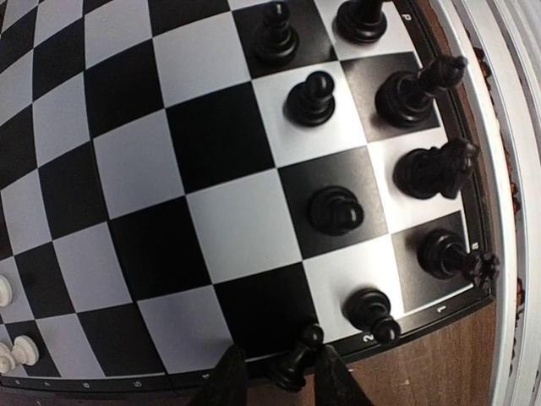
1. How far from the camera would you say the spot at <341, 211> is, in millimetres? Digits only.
71
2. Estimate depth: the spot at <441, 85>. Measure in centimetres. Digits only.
6.3
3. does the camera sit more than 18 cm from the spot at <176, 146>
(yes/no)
No
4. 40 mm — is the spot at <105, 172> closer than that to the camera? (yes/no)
No
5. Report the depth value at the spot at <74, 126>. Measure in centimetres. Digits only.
8.9
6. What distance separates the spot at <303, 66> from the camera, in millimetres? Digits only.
89
